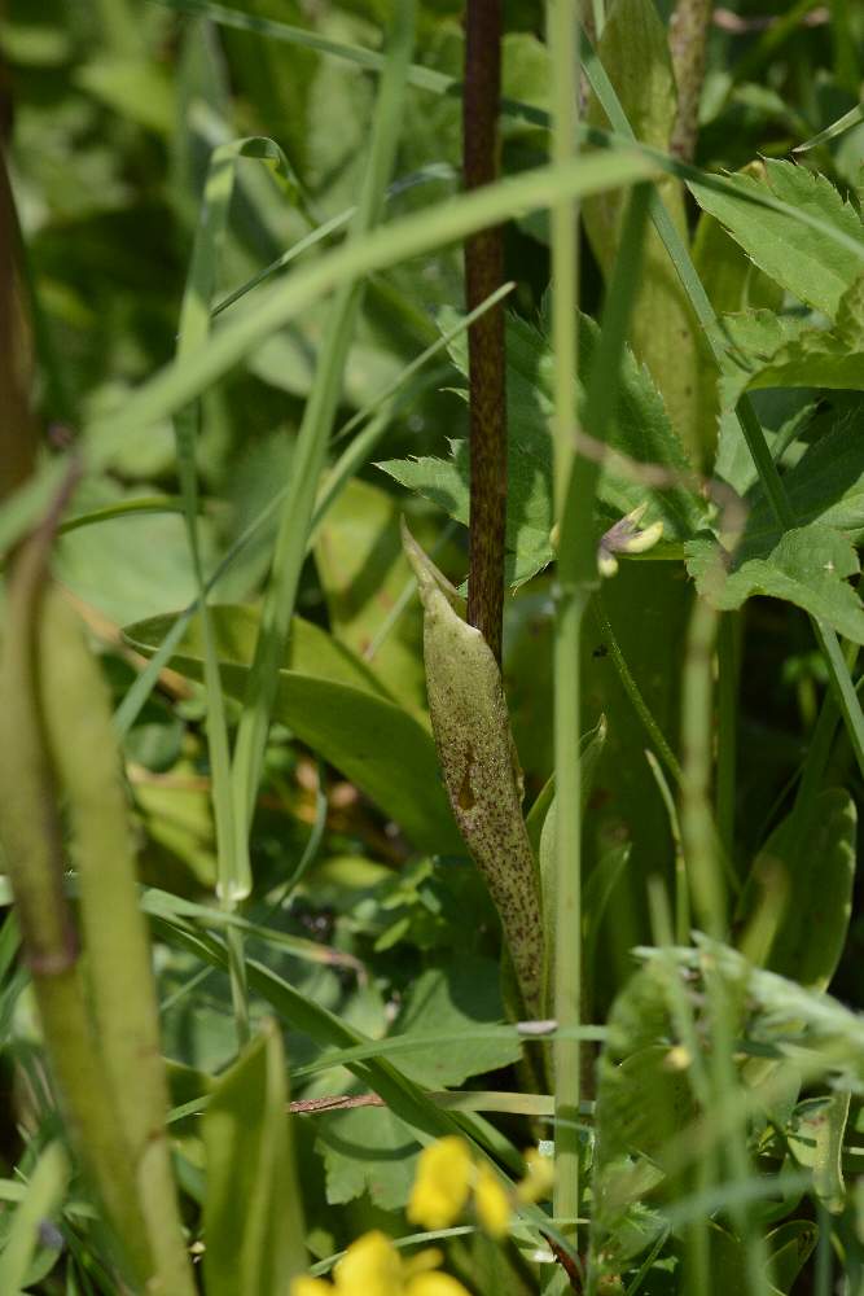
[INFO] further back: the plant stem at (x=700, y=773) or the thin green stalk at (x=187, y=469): the thin green stalk
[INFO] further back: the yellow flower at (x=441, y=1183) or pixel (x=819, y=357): pixel (x=819, y=357)
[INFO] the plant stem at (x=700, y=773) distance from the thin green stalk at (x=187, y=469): 8.6 cm
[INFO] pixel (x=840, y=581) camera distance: 28.7 cm
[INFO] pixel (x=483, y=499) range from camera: 29.6 cm
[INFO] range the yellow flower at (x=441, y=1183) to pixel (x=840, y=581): 10.9 cm
